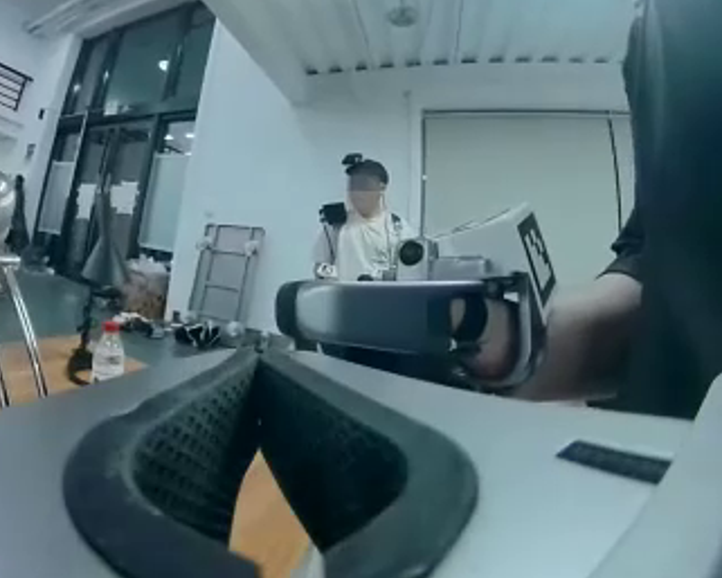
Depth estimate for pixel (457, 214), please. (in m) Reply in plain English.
The camera sees pixel (457, 214) at a depth of 3.03m.

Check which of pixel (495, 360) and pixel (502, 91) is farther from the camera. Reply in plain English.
For pixel (495, 360) versus pixel (502, 91), the deeper object is pixel (502, 91).

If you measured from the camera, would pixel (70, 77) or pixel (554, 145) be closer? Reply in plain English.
Out of pixel (70, 77) and pixel (554, 145), closest to the camera is pixel (554, 145).

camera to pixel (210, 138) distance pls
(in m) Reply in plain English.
The camera's distance to pixel (210, 138) comes out to 3.09m.

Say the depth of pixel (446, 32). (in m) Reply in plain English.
Seen from the camera, pixel (446, 32) lies at a depth of 2.20m.

